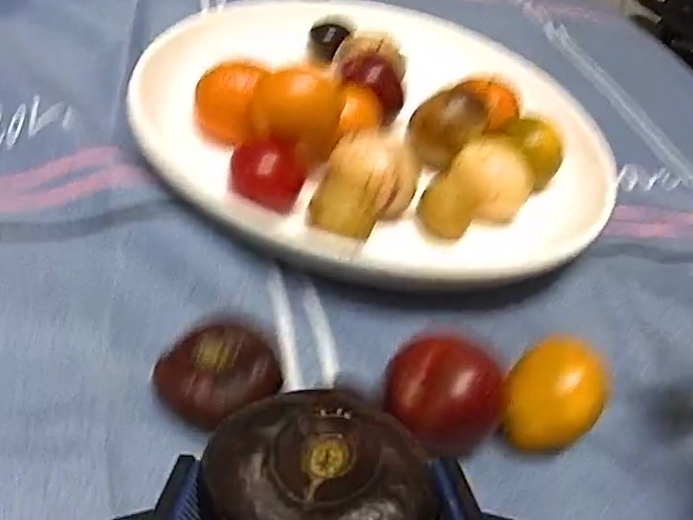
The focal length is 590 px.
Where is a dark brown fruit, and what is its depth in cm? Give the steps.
Location: (316, 494)
Opposite edges: (208, 519), (425, 464)
Span in the image = √((425 − 208)² + (519 − 464)²) = 224 px
Actual span ≈ 4.3 cm
Distance = focal length × actual span ÷ span in the image = 590 × 4.3 ÷ 224 = 11.3 cm
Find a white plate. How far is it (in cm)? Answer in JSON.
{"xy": [560, 219], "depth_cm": 27.3}
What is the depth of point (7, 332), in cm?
19.4
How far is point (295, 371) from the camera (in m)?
0.203
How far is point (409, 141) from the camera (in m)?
0.282
